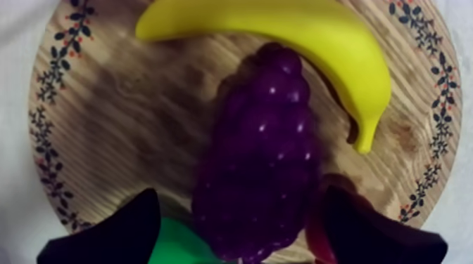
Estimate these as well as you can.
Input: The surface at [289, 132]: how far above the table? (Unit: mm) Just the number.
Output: 44
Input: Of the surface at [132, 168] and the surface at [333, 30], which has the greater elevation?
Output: surface at [333, 30]
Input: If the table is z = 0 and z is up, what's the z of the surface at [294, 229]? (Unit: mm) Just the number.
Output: 54
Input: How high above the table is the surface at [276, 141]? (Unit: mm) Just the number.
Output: 46
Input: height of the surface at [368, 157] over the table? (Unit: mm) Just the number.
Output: 0
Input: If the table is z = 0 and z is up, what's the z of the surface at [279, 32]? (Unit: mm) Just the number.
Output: 36
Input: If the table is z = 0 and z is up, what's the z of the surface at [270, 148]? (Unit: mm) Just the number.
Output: 48
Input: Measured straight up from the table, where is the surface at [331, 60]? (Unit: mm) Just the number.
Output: 36
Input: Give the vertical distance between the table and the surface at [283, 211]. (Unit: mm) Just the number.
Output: 55
